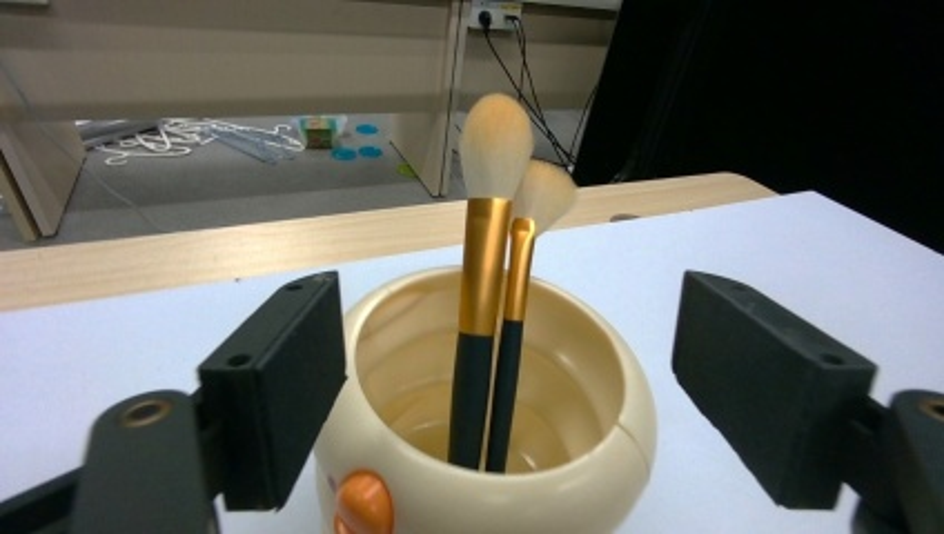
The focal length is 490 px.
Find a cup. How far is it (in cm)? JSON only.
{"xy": [568, 390], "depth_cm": 17.7}
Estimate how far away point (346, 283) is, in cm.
31.4
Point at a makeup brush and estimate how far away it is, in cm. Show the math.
Position in the image: (497, 143)
Edge pixels: (450, 419), (504, 97)
Size in the image = √((504 − 450)² + (419 − 97)²) = 326 px
Physical size ≈ 11.0 cm
Depth = focal length × physical size / size in the image = 490 × 11.0 / 326 = 16.5 cm
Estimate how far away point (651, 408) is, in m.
0.14
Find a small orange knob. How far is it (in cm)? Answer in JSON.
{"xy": [366, 503], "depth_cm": 10.9}
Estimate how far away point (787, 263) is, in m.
0.41
